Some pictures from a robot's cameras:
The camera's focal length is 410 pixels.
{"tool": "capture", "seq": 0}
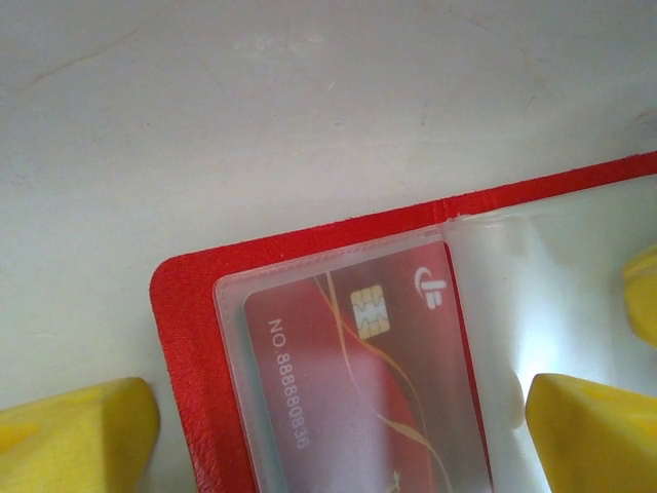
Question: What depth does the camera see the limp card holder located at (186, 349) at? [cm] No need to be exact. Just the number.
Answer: 8

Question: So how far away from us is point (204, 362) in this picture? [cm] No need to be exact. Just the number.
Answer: 8

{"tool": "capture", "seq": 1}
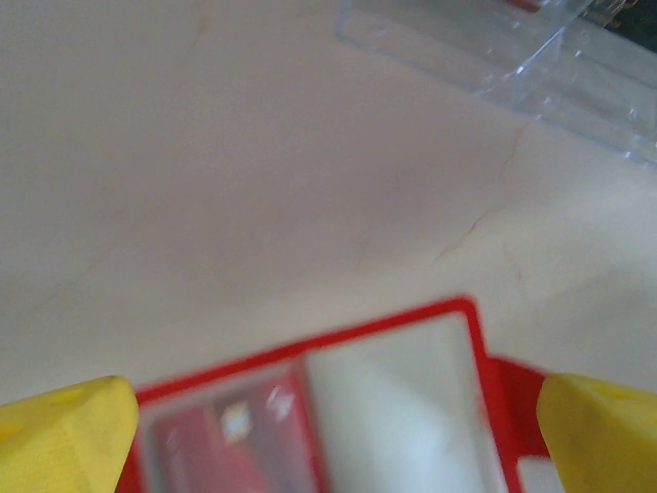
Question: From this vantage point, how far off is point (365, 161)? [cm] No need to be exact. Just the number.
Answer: 19

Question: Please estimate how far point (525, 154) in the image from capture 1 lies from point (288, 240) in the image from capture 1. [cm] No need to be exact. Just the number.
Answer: 13

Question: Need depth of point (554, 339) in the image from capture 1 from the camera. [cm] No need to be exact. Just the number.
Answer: 20

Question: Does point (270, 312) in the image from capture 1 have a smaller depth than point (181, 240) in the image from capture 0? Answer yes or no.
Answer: no

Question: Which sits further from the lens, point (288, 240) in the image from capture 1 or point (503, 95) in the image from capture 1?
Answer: point (503, 95) in the image from capture 1

